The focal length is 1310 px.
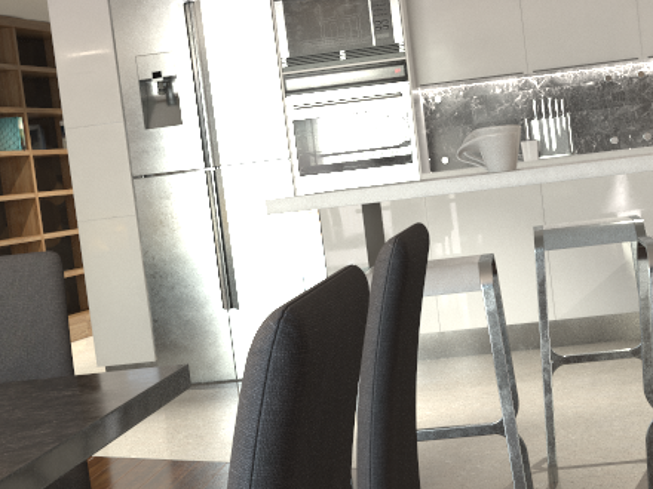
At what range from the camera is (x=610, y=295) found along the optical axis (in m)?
6.78

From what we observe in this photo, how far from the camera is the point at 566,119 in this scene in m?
7.12

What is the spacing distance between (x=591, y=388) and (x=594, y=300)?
50.8 inches

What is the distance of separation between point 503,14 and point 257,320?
213 cm

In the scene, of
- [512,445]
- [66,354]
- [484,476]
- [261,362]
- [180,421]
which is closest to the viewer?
[261,362]

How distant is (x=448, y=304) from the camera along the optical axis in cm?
691

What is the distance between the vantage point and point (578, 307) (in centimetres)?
681

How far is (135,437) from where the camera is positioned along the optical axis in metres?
5.78

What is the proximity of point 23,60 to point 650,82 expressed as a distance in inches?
211

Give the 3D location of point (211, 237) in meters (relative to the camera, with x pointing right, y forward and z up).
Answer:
(-0.62, 7.09, 0.04)

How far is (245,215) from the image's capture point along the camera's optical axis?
23.1ft

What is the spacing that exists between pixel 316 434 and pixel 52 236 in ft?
31.0

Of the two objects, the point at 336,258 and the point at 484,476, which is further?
the point at 336,258

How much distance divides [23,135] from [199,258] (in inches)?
129

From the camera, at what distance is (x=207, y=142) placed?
23.3 feet

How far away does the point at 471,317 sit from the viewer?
6.90m

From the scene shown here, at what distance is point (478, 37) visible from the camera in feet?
23.1

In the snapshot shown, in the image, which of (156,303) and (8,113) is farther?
(8,113)

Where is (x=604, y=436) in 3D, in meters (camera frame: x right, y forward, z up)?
(1.00, 4.64, -0.69)

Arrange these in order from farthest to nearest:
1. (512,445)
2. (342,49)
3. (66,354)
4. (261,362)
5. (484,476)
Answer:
(342,49)
(484,476)
(512,445)
(66,354)
(261,362)

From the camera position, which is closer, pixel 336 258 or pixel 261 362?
pixel 261 362

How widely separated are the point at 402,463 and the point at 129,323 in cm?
570

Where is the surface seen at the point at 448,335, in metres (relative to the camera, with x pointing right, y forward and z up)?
(0.66, 6.97, -0.49)
